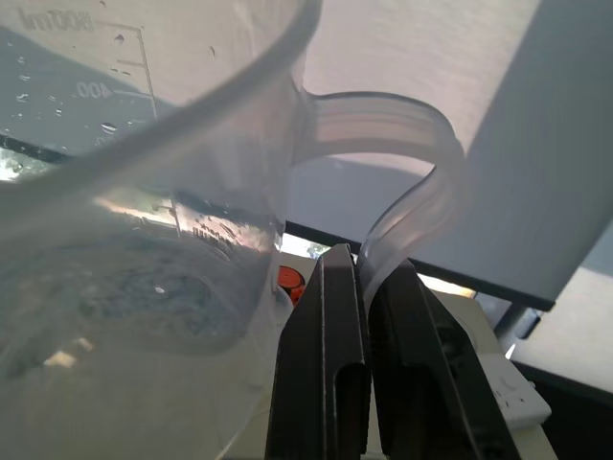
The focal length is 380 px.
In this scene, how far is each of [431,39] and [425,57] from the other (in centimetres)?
2.6

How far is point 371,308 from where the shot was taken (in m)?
0.08

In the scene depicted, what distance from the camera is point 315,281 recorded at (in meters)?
0.07

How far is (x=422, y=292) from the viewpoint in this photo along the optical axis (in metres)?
0.07

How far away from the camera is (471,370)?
6.3cm

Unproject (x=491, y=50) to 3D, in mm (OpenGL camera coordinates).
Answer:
(283, 268, -557)

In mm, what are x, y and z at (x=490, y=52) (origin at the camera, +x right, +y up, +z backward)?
(282, 266, -558)

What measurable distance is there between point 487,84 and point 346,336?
636 mm

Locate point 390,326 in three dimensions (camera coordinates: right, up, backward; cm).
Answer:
(1.6, -1.7, -6.8)

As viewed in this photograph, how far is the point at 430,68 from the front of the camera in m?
0.58

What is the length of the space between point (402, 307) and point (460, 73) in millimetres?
614

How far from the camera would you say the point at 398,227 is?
7.9 centimetres

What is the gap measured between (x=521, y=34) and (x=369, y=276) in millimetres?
625

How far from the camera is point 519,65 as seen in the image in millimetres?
559

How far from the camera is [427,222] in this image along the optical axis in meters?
0.08

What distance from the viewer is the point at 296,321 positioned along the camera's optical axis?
68mm
